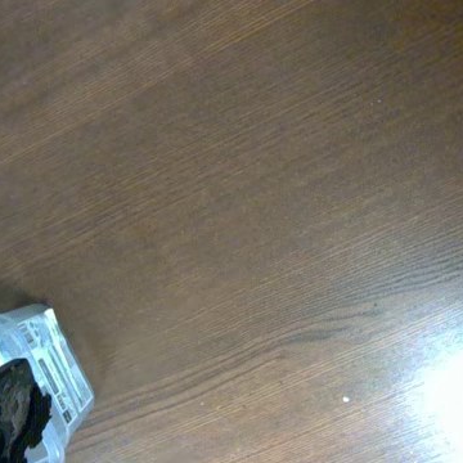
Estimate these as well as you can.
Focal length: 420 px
gripper pushed 93 mm where it points... still short of the container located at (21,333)?
(A) No
(B) Yes
(B) Yes
how much do we shift the wrist sideways to center the fingers on the container
(A) 168 mm left
(B) 168 mm right
(A) 168 mm left
